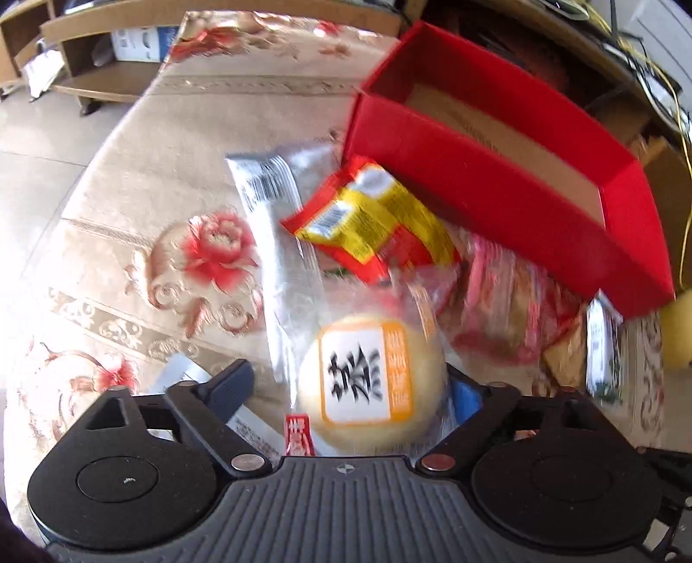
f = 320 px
Range to the box at <510, 204>, in cm? 17 cm
Report the depth value at point <402, 462>. I need it in cm. 6 cm
Not the pixel distance, the real one: how far is the box at <510, 204> from point <115, 508>, in cm? 22 cm
What's the distance from my viewpoint to point <241, 398>, in cm? 12 cm
Depth check: is point <204, 342> in front of point <115, 508> from the camera's point of view? Return a boolean. false
Give the 3D distance separating point <402, 462> and point <241, 398>. I need it in cm. 8 cm
For this image, determine the depth of point <293, 173>. I need it in cm. 18 cm
